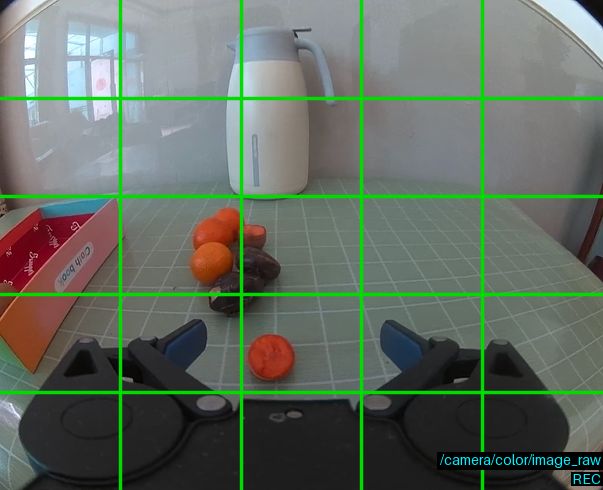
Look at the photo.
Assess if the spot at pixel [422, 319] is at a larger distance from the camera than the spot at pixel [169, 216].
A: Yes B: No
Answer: B
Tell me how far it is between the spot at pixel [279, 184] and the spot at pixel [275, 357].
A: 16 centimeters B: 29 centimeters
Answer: B
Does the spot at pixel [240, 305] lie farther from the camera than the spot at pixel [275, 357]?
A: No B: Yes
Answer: B
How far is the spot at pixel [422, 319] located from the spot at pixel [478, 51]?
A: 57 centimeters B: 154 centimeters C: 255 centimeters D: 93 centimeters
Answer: A
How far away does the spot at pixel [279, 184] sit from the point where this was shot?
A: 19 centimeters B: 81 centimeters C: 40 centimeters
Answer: C
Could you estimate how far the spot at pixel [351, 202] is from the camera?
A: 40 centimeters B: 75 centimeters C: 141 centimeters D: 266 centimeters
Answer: A
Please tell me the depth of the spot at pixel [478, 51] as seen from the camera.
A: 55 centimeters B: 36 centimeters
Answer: B
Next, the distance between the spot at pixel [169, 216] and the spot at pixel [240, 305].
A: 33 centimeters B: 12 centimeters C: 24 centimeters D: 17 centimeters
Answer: C
